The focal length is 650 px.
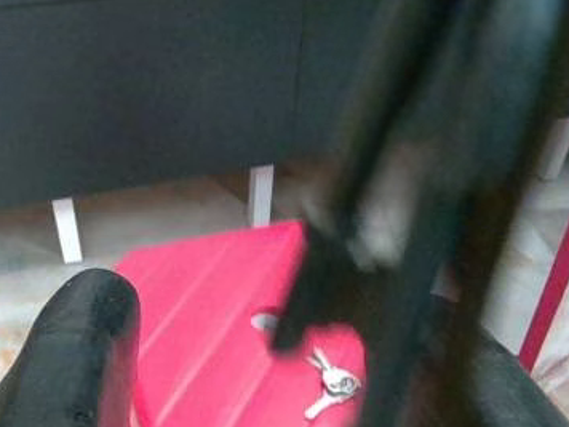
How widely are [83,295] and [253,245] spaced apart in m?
0.548

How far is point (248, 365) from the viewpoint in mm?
501

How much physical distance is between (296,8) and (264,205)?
41.3 cm

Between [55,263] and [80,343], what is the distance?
1227 millimetres

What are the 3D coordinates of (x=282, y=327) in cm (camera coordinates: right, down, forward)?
(0.0, 1.8, 10.1)

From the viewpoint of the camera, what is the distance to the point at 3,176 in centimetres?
97.1

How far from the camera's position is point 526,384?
0.075 meters

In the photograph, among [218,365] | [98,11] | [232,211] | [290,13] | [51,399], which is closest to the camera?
[51,399]

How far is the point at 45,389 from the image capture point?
64mm

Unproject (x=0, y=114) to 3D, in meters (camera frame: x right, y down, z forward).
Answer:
(-0.410, -0.145, 0.919)

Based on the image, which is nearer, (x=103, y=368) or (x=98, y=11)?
(x=103, y=368)

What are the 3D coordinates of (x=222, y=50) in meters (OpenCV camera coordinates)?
(-0.095, -0.244, 1.004)

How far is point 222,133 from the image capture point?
3.562 ft

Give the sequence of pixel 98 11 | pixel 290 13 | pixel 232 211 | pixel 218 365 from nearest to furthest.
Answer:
pixel 218 365, pixel 98 11, pixel 290 13, pixel 232 211

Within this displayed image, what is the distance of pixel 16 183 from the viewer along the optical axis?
0.984 metres

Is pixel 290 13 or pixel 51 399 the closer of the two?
pixel 51 399

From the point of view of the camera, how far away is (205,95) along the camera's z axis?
1.033m

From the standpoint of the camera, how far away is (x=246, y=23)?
39.19 inches

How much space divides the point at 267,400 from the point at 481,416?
0.422 m

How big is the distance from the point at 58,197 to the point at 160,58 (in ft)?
0.908

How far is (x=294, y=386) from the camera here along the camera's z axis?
0.487 m

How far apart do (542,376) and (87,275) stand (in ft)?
1.984
